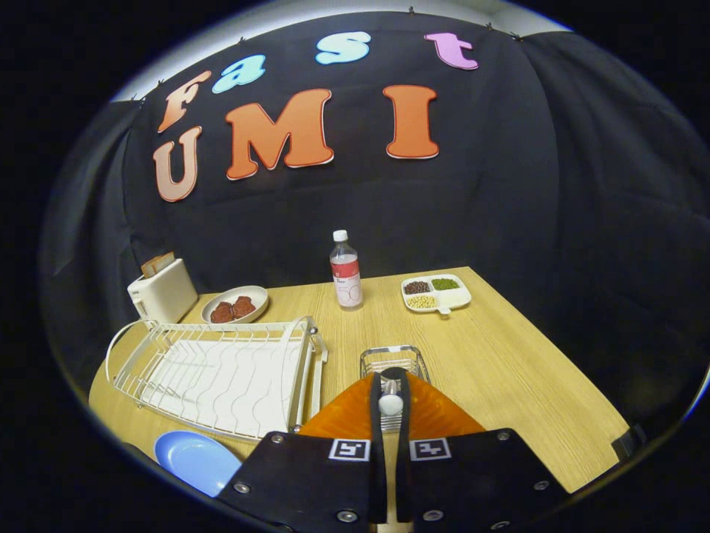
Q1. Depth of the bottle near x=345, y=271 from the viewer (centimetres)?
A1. It's 46.9 cm away.

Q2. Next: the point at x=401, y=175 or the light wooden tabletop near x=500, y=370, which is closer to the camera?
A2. It's the light wooden tabletop near x=500, y=370.

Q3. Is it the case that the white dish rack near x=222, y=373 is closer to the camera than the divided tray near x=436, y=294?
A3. yes

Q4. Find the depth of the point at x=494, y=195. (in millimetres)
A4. The depth is 622 mm.

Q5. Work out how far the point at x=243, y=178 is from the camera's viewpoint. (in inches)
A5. I'd say 24.9 in.

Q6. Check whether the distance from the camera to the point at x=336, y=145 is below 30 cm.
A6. no

